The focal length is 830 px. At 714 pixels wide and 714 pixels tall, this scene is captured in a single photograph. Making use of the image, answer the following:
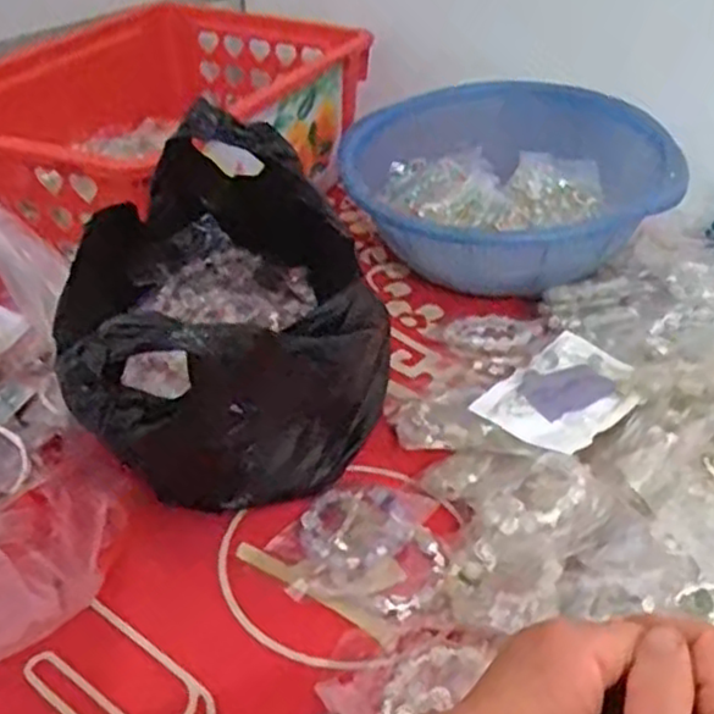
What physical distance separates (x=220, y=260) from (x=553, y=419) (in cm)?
24.8

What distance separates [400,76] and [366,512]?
47.0 cm

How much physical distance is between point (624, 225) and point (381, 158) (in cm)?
21.4

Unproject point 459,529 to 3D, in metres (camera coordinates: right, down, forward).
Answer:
(0.058, 0.097, 0.465)

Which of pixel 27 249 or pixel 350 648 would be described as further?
pixel 27 249

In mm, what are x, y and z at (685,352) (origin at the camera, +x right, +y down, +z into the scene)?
(198, -3, 500)

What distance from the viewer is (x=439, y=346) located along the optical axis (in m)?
0.599

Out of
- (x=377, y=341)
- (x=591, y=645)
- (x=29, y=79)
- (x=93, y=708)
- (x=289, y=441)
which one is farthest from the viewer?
(x=29, y=79)

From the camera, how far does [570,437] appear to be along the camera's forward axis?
0.472 metres

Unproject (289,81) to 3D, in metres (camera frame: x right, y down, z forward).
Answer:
(-0.052, -0.213, 0.643)

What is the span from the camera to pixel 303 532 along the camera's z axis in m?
0.457

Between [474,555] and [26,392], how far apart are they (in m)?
0.290

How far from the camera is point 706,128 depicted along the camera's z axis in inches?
32.11

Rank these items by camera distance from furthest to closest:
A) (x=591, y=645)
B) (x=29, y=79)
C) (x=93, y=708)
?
1. (x=29, y=79)
2. (x=93, y=708)
3. (x=591, y=645)

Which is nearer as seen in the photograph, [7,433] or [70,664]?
[70,664]

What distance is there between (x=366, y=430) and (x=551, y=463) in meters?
0.120

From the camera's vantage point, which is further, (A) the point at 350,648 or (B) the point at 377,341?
(B) the point at 377,341

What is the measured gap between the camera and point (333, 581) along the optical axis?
17.14 inches

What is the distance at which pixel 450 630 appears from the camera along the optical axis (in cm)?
40.8

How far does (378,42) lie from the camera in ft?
2.469

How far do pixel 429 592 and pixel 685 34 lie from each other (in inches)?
24.32

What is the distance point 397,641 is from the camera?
0.404 m

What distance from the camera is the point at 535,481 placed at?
0.461 m
